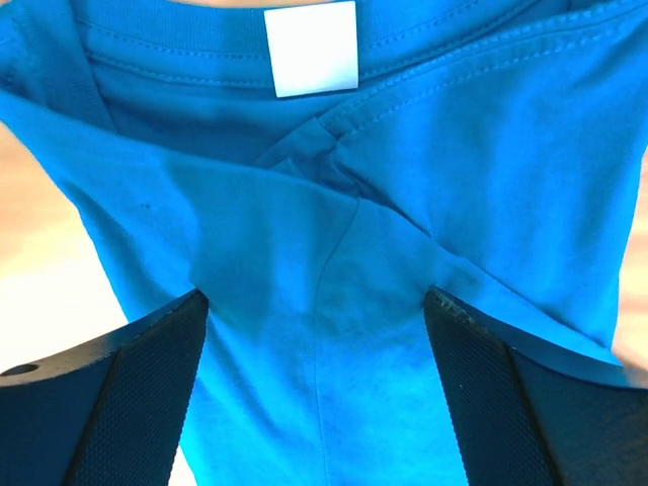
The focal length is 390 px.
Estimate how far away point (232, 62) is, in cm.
12.0
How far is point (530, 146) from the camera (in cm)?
12.6
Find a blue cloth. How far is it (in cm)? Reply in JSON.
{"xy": [473, 174], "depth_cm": 12.8}
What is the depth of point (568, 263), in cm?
13.8
